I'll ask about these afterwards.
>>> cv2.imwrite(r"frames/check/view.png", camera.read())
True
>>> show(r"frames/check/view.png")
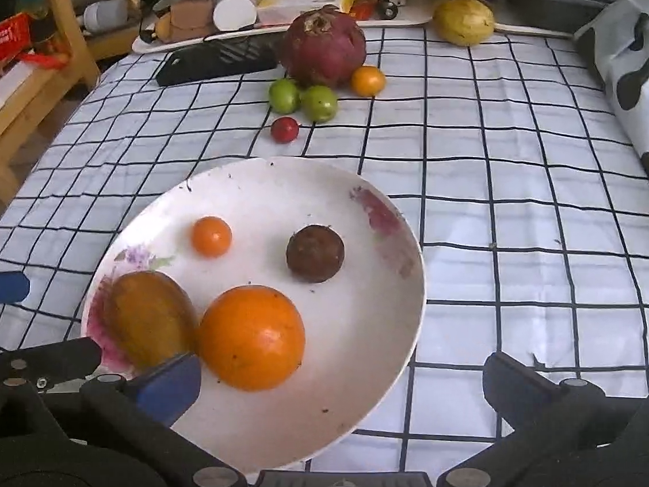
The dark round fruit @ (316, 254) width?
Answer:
Around 0.034 meters.
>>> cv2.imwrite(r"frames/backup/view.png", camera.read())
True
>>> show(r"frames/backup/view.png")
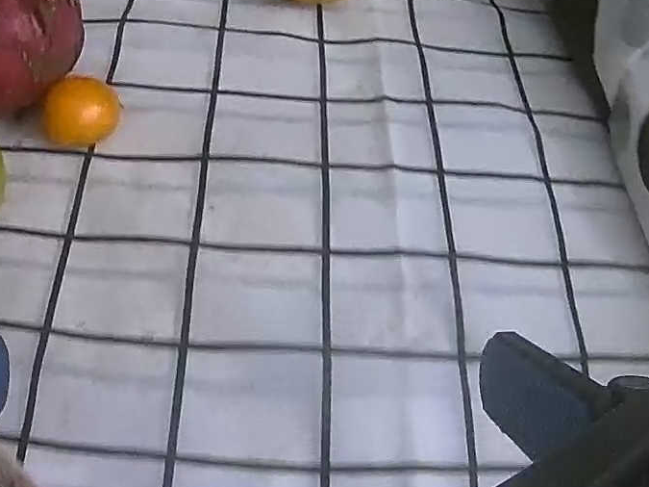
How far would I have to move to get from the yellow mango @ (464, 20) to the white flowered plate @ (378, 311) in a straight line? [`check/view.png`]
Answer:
Around 0.317 meters.
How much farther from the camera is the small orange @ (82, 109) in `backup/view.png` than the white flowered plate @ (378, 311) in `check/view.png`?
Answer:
0.040 meters.
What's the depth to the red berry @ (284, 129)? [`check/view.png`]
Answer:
Around 0.334 meters.
